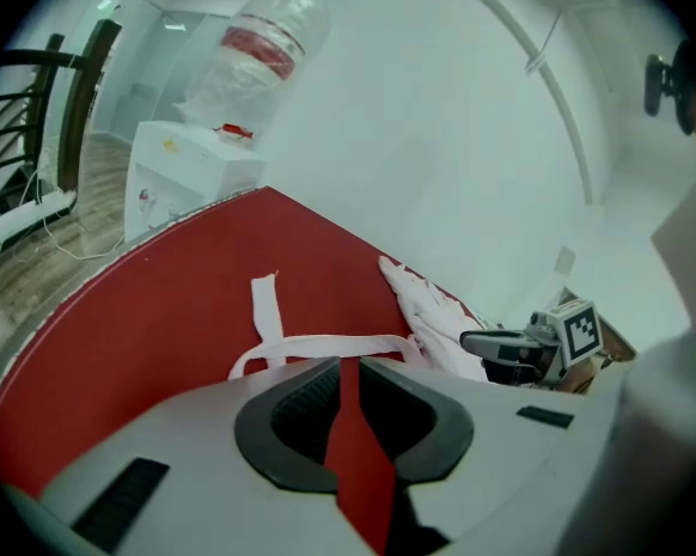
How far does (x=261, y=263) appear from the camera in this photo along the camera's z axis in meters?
0.246

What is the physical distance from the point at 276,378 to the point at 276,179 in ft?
2.202

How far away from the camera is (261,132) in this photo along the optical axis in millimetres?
475

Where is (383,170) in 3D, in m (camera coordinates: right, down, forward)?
(0.129, -0.397, 0.597)

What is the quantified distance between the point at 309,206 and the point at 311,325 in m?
0.544

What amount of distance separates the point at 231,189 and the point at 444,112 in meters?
0.779

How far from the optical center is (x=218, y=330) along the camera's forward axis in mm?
139

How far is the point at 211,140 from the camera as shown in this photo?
0.948 feet

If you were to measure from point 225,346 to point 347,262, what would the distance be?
0.337 m

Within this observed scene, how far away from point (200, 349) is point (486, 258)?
46.32 inches

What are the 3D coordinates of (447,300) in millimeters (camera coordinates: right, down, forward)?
(409, 96, 685)

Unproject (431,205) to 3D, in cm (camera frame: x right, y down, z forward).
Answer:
(34.8, -30.5, 68.2)

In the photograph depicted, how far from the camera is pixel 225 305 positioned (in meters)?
0.163

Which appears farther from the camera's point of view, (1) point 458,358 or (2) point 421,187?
(2) point 421,187

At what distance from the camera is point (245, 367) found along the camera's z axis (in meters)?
0.134

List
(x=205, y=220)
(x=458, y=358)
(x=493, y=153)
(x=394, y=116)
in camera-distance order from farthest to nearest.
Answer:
(x=493, y=153) → (x=394, y=116) → (x=458, y=358) → (x=205, y=220)

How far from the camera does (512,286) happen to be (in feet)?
3.364

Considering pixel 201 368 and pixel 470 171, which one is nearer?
pixel 201 368

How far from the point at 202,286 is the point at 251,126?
467 mm

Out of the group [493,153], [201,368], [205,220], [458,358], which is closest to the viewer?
[201,368]

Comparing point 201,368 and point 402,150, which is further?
point 402,150

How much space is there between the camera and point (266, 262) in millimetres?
254

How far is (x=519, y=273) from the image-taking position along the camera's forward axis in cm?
97.0
